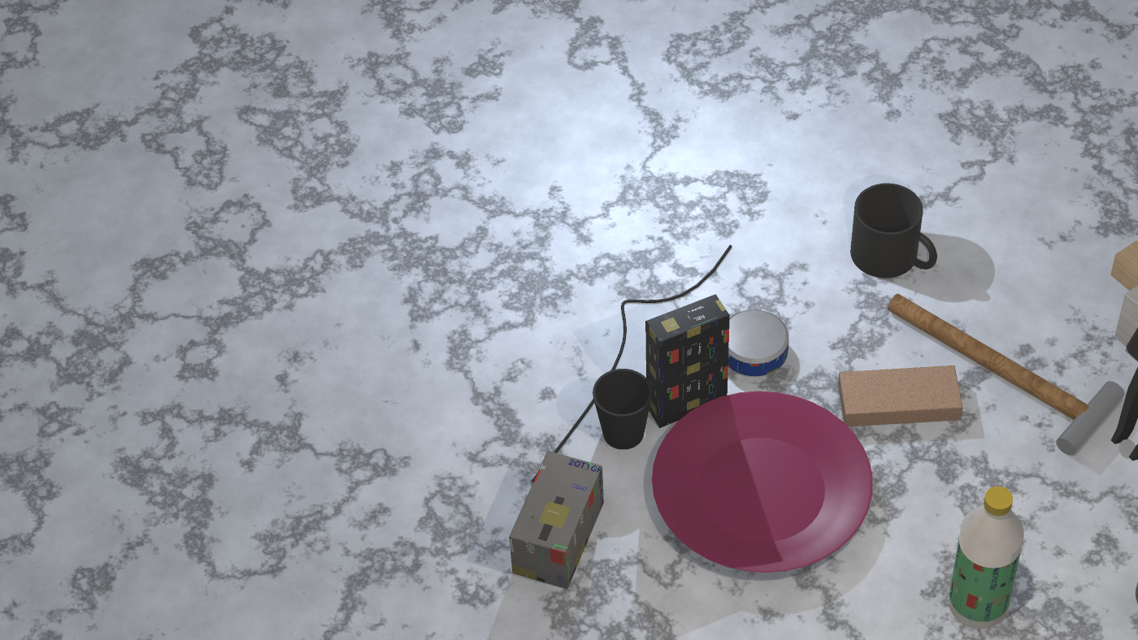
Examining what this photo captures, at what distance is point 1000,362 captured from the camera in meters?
2.853

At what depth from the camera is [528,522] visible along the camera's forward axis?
2.664 metres

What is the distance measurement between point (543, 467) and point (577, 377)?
0.210 m

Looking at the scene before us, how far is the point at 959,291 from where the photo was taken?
2956mm

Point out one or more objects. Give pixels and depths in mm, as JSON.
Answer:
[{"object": "plate", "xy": [762, 482], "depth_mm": 2779}, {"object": "coin", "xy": [1127, 447], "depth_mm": 2609}]

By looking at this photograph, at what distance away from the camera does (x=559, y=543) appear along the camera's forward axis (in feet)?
8.678

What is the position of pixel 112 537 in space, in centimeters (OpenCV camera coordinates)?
(-54.5, 25.9, 276.6)

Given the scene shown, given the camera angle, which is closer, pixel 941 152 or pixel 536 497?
pixel 536 497

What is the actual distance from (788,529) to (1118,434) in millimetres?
399

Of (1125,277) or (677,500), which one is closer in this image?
(677,500)

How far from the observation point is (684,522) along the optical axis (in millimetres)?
2732

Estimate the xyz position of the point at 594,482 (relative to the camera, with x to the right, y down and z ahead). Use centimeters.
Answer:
(3.0, 19.0, 269.6)

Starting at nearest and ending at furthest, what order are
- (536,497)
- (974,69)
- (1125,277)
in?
(536,497)
(1125,277)
(974,69)

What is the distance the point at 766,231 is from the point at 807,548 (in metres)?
0.502

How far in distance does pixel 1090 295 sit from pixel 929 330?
0.727 feet

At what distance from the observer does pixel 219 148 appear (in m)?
3.158

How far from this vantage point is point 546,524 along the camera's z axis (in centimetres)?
266.2

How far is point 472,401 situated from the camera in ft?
9.429
